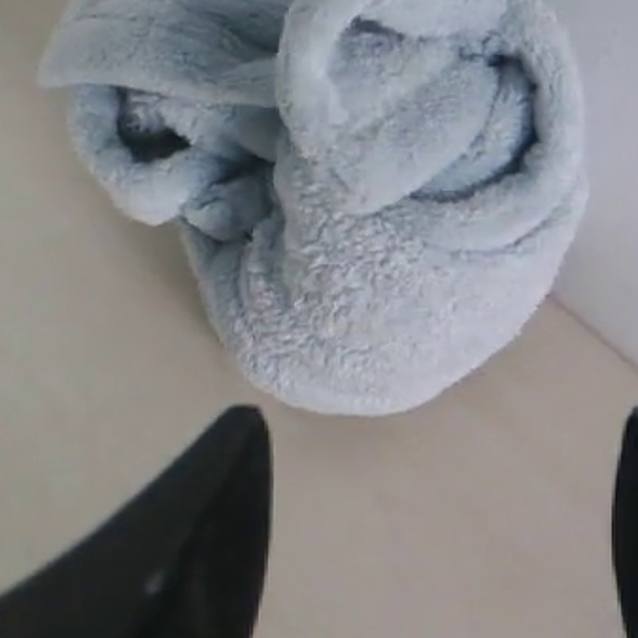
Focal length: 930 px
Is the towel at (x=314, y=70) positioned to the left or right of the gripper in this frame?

left

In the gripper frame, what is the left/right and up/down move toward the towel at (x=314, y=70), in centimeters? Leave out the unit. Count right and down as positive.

(-2.9, -3.3)

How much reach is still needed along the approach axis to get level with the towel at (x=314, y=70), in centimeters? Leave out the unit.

10.0

